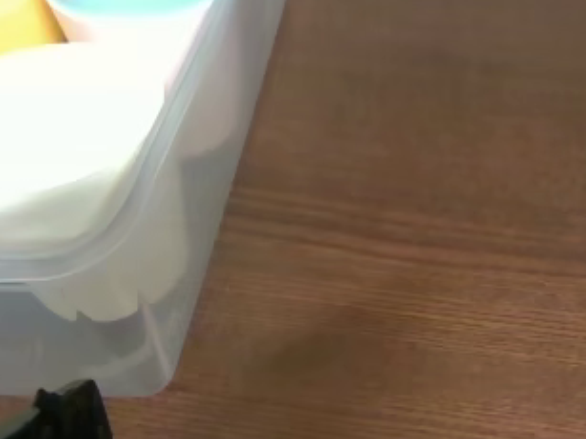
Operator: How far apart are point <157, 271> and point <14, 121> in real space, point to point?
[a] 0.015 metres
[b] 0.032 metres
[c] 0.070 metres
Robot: [c] 0.070 metres
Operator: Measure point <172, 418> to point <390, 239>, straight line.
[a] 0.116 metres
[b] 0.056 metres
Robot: [a] 0.116 metres
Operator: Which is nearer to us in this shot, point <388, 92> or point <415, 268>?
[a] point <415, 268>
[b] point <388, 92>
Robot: [a] point <415, 268>
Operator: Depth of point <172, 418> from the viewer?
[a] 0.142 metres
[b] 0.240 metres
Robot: [b] 0.240 metres
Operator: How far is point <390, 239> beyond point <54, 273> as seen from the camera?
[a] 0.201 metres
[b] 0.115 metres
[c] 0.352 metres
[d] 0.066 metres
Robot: [b] 0.115 metres
